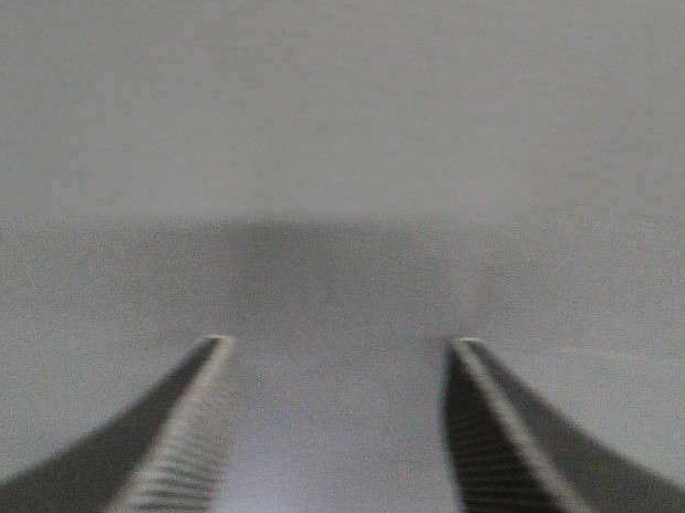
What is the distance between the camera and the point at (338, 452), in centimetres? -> 13.5 centimeters
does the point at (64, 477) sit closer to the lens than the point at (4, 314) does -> Yes
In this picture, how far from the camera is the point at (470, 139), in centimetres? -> 11.8 centimeters
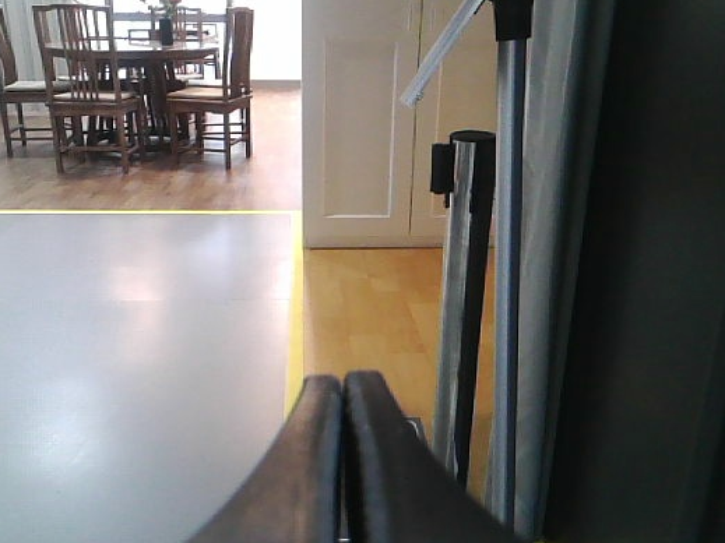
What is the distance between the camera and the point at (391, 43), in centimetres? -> 272.5 centimeters
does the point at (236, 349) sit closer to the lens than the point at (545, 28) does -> No
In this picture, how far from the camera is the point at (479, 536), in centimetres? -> 7.1 centimeters
